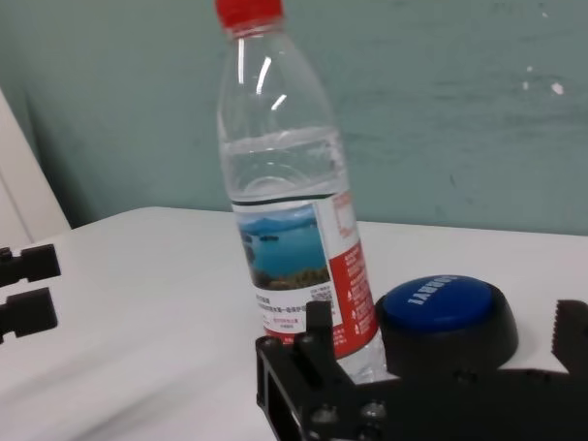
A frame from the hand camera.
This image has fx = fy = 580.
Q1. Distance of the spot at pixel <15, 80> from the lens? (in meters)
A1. 1.300 m

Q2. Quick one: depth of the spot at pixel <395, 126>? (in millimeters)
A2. 595 mm

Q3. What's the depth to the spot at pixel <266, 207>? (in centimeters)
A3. 28.4 cm

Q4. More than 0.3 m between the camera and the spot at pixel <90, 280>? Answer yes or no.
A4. yes

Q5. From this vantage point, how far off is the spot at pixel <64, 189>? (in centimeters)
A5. 133.1 cm

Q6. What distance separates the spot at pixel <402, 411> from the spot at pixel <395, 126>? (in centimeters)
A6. 51.2 cm

